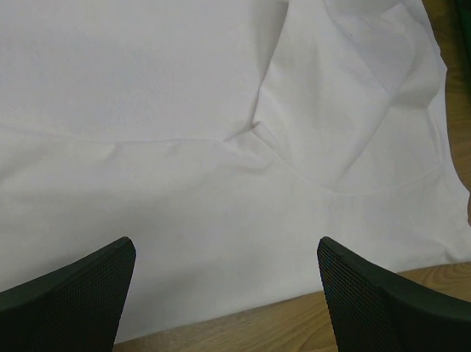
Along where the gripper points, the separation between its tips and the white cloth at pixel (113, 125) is 2.9 in.
